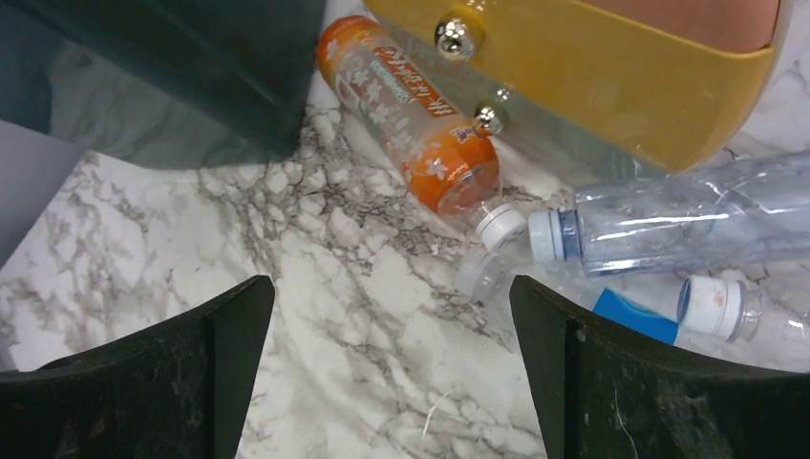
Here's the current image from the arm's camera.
[request] Printing this photo line by line beginning at the top, would the orange bottle near (442,153) start printing earlier than the marble?
[reply] yes
[request] If this image were a map with north pointing up, which of the orange bottle near (442,153) or the marble would lie further north?
[reply] the orange bottle
